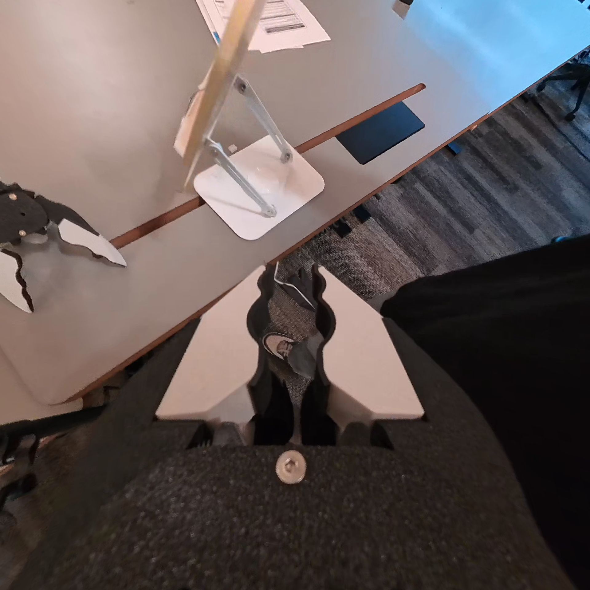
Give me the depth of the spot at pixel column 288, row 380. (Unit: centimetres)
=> 115.8 cm.
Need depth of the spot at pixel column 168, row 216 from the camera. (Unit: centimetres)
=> 43.8 cm.
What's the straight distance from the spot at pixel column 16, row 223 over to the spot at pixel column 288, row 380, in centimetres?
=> 103.3 cm.
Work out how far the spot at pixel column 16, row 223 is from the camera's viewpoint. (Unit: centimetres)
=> 30.1 cm.
